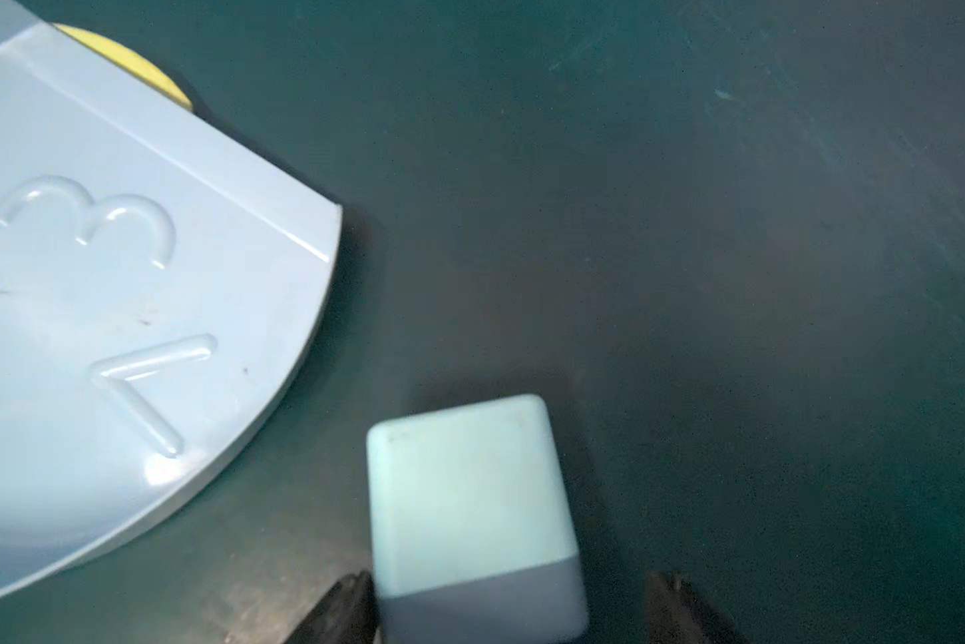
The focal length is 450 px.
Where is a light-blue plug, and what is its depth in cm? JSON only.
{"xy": [469, 521], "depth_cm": 9.4}
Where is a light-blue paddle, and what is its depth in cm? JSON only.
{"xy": [70, 319], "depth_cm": 12.2}
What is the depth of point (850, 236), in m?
0.15
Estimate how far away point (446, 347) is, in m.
0.13
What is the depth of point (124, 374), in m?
0.12
